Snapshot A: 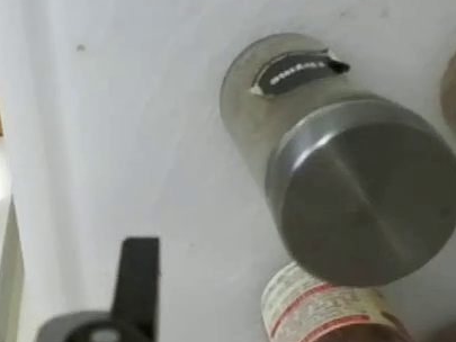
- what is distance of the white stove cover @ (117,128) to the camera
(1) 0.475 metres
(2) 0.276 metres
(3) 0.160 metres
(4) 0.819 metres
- 2
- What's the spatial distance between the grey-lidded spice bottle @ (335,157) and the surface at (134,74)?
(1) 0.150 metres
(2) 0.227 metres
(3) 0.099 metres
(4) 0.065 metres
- 3
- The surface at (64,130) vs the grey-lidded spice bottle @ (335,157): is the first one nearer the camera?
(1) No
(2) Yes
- 1
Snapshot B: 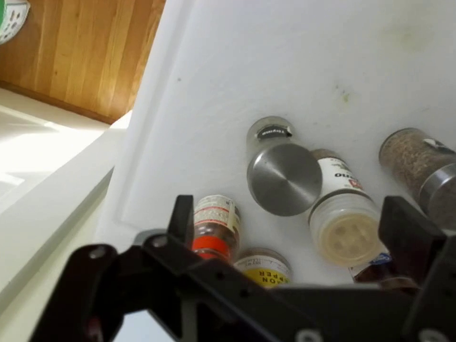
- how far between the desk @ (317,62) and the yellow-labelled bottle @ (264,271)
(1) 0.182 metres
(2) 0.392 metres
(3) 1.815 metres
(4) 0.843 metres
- 1
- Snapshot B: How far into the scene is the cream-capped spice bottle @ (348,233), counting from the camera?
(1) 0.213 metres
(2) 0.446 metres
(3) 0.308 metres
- 1
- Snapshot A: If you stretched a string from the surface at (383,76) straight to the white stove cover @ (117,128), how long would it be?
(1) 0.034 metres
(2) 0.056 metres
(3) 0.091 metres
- 3
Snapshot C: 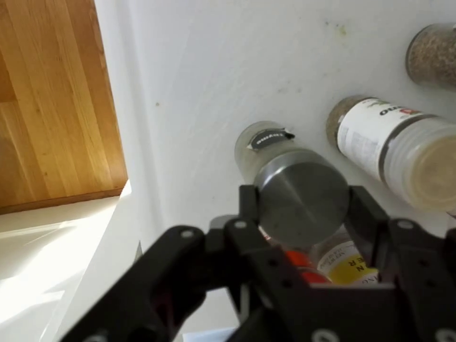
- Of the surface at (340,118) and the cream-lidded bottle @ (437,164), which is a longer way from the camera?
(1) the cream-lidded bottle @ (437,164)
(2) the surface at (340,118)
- 2
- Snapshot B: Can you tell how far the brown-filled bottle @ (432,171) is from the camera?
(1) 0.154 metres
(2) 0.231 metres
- 2
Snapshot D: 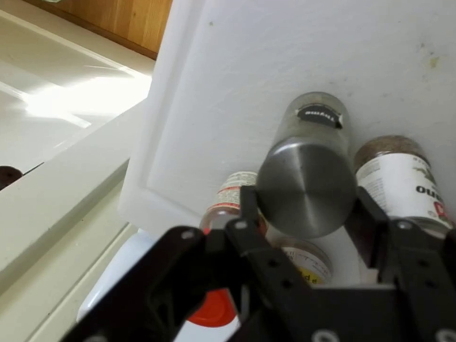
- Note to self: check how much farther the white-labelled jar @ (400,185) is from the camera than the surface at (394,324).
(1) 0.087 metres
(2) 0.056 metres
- 1
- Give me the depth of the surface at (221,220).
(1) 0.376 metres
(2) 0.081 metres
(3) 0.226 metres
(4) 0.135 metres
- 3
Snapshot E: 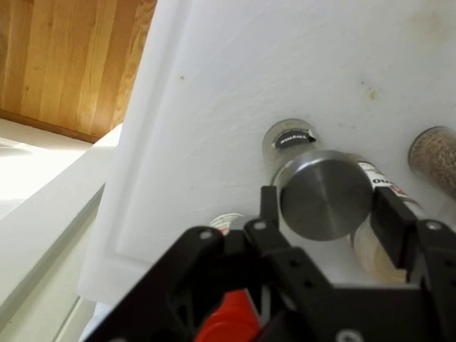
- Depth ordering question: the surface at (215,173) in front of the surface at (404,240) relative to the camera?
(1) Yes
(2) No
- 2
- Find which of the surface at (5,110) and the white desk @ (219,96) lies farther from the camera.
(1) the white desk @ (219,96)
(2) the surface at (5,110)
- 2
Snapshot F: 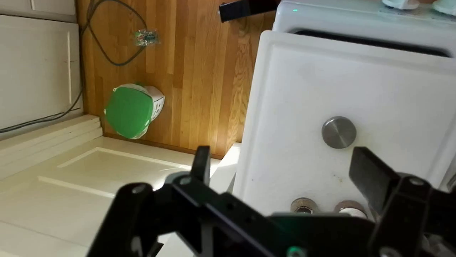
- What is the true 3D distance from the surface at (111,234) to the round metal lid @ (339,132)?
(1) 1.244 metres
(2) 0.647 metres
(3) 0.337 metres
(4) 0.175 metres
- 3
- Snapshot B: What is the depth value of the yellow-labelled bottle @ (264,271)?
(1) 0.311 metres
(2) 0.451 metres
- 1
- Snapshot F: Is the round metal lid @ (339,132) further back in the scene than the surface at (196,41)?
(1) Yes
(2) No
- 2
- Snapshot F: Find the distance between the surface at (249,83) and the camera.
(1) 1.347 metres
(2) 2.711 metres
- 1
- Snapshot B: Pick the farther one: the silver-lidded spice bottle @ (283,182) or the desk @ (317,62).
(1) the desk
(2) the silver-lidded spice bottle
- 1
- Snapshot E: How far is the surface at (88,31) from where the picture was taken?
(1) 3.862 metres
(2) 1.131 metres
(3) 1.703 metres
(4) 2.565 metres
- 2
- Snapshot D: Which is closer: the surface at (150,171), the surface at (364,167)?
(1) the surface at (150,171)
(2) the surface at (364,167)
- 2
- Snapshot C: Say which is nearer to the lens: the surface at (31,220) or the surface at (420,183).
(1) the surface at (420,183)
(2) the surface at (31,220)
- 1
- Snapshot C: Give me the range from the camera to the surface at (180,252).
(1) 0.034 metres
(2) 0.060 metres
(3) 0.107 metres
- 3
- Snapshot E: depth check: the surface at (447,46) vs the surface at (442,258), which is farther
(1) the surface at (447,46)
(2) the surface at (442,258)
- 1
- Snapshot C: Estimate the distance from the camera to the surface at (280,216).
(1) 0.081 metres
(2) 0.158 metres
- 2
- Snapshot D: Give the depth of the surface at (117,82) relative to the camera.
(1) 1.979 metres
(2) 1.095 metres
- 2
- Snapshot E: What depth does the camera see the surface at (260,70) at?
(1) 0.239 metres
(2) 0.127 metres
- 1
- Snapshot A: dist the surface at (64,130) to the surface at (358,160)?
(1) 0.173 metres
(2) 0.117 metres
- 2
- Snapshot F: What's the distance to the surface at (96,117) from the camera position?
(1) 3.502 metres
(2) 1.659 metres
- 2
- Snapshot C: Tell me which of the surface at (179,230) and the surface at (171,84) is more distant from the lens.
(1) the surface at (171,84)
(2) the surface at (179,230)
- 1
